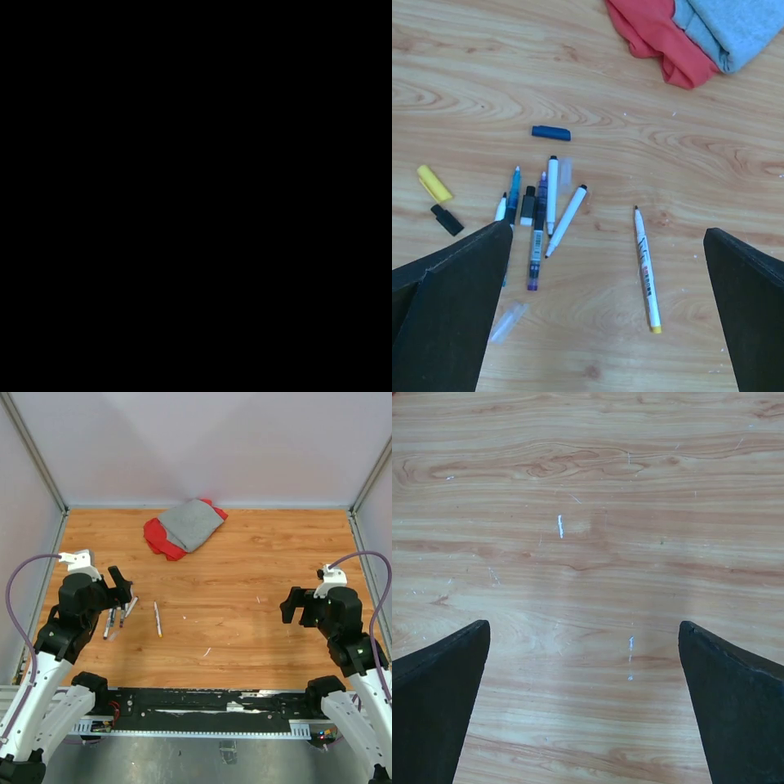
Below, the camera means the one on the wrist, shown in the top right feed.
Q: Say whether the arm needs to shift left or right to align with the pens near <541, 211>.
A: Left.
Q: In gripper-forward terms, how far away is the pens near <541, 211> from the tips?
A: About 4.6 in.
